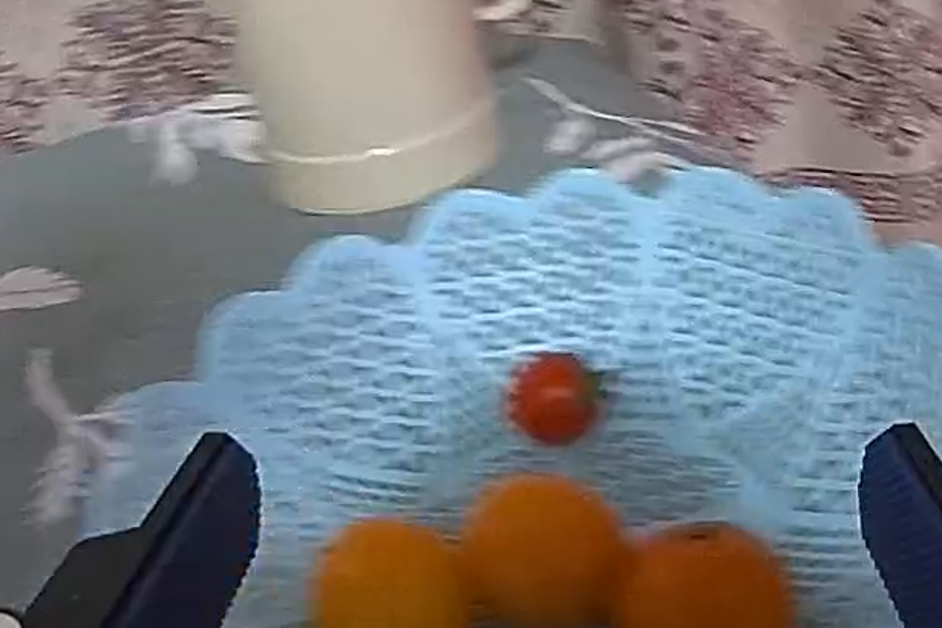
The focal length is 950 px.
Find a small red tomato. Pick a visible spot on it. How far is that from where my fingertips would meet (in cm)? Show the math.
Where the fingertips would meet: pixel (566, 447), depth ≈ 12.9 cm
Small red tomato: pixel (555, 399), depth ≈ 26.2 cm
Forward = object depth − fingertip depth = 26.2 − 12.9 = 13.3 cm
Right of the fingertips ≈ -0.2 cm
Down from the fingertips ≈ 2.3 cm
Total distance = √(forward² + right² + down²) = √(13.3² + (-0.2)² + 2.3²) = 13.5 cm
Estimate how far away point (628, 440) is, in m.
0.267
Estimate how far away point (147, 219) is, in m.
0.459
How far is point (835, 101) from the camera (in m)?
0.814
